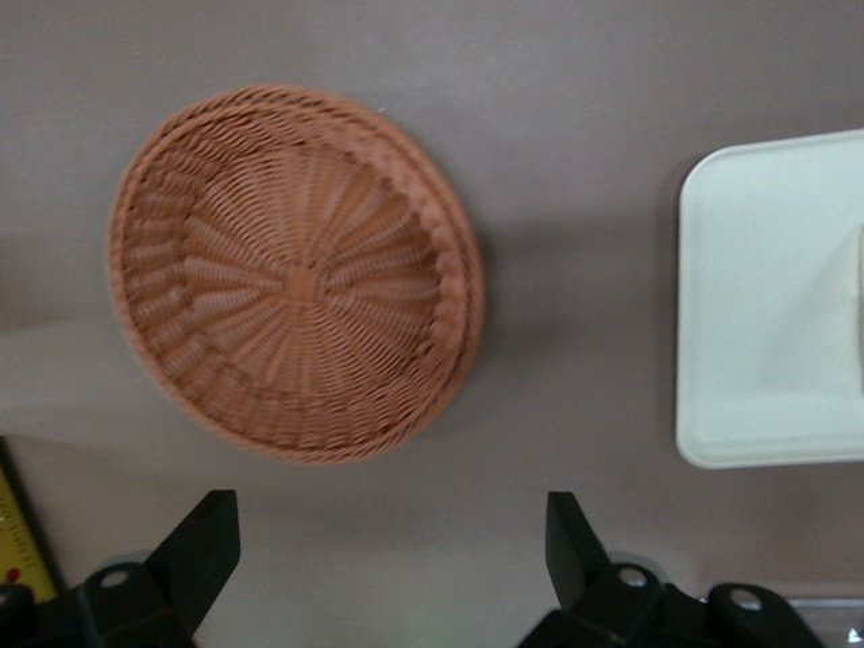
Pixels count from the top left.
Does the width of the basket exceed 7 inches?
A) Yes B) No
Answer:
A
